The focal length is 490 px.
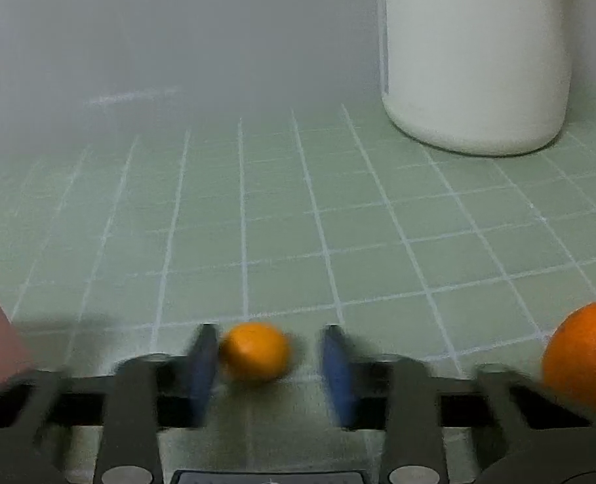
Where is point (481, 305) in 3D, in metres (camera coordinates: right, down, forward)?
(0.074, 0.026, 0.188)

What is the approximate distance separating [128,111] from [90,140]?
0.141 ft

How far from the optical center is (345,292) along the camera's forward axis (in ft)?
0.66

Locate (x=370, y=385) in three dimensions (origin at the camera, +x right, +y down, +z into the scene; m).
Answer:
(0.016, 0.031, 0.103)

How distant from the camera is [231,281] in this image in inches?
8.35

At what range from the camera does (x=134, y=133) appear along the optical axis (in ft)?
1.16

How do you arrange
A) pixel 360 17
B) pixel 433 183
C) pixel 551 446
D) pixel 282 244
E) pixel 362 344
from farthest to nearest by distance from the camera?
1. pixel 360 17
2. pixel 433 183
3. pixel 282 244
4. pixel 362 344
5. pixel 551 446

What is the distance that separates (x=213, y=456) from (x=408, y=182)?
179 mm

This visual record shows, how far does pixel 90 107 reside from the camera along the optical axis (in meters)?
0.37

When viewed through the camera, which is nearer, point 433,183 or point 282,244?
point 282,244

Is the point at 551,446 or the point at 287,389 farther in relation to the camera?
the point at 287,389

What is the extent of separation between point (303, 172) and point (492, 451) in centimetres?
22.0

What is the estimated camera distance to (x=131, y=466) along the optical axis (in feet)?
0.21

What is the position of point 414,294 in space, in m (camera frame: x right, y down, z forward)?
(0.048, 0.022, 0.197)

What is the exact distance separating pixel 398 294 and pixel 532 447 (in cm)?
13.1

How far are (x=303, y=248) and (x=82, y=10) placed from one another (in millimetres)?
266

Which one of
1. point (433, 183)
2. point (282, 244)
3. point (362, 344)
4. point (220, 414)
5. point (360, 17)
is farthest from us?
point (360, 17)

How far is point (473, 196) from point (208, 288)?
5.71 inches

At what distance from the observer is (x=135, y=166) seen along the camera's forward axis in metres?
0.31

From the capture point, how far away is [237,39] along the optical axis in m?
0.35

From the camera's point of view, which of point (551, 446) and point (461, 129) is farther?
point (461, 129)

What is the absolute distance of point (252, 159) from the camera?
0.986ft

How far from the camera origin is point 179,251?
23.1cm
